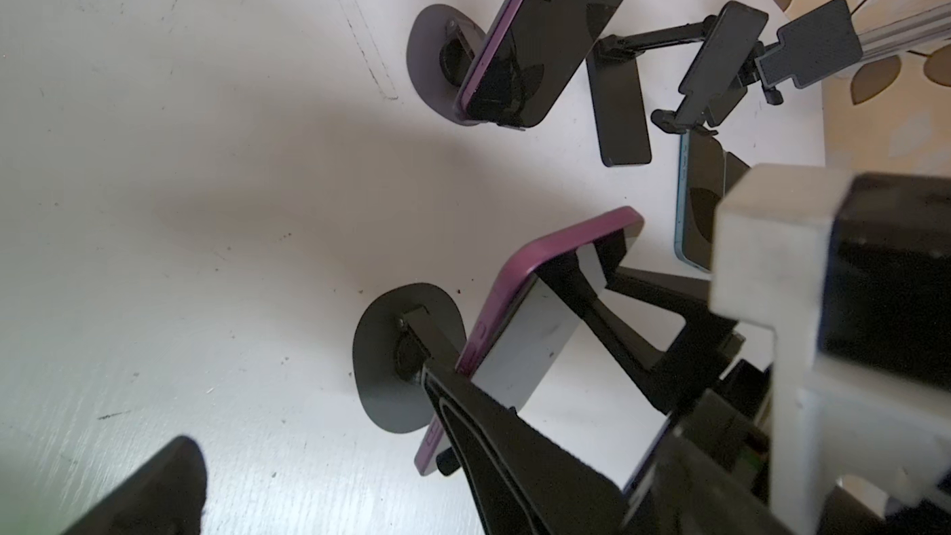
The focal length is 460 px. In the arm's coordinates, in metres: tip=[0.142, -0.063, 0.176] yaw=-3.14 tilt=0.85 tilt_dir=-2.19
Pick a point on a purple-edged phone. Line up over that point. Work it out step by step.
Purple-edged phone: pixel (533, 258)
Going straight down, the gripper lands at: (239, 368)
Offset right in the picture ≈ 0.048 m
Offset up in the picture ≈ 0.043 m
Picture right, in the arm's axes = (cos(yaw), sin(yaw)) = (cos(-3.14), sin(-3.14)) = (-1.000, -0.002)
Picture up, in the arm's axes = (-sin(yaw), cos(yaw)) = (0.002, -1.000)
Move = offset right · picture right + offset up · picture up = 0.048 · (-1.000, -0.002) + 0.043 · (0.002, -1.000) = (-0.048, -0.043) m
Goal = tip + move = (0.142, -0.063) + (-0.048, -0.043) = (0.094, -0.106) m
Distance to move = √((-0.048)² + (-0.043)²) = 0.064 m
Lined up before moving (within 0.02 m)? 0.064 ≥ 0.02, so no
